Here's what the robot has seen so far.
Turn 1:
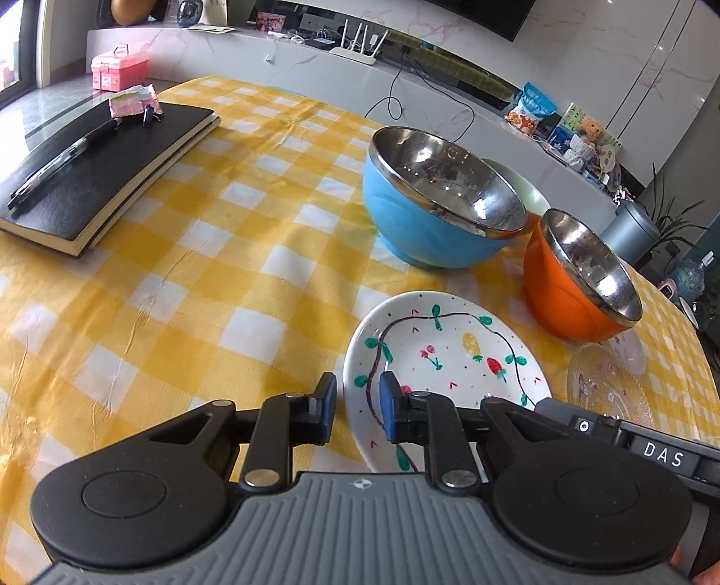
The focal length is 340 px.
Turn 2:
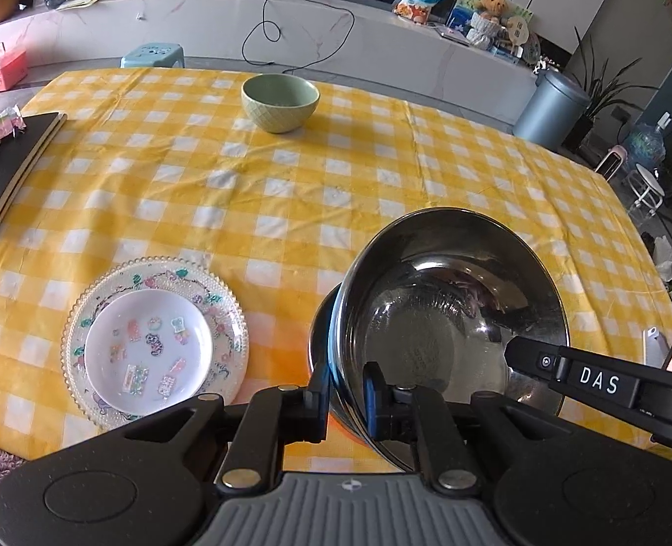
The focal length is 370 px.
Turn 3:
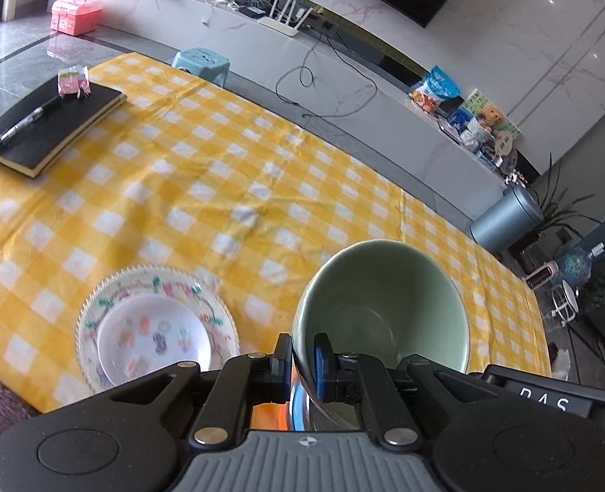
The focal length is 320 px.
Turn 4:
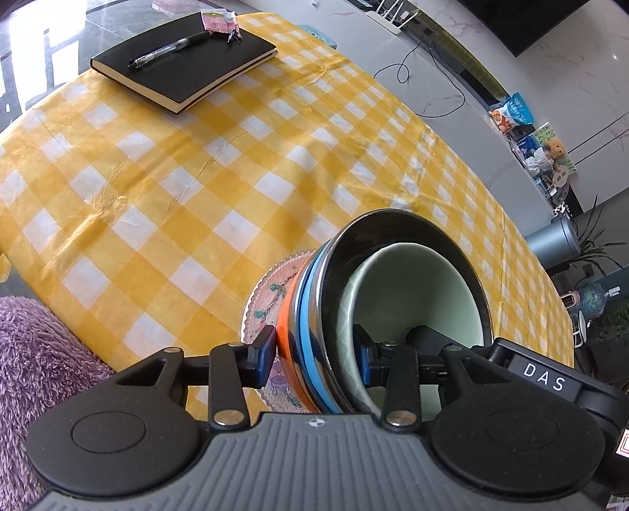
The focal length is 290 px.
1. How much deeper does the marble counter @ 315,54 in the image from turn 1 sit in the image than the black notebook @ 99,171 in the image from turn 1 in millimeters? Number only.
936
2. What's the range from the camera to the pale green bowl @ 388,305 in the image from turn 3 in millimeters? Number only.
177
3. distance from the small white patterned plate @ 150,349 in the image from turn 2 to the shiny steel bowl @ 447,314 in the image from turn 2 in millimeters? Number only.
199
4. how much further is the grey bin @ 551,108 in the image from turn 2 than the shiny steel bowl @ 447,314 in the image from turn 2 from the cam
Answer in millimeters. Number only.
1107
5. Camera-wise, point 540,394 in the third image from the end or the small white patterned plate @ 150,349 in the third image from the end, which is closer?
point 540,394 in the third image from the end
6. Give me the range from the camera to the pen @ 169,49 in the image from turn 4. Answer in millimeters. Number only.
224
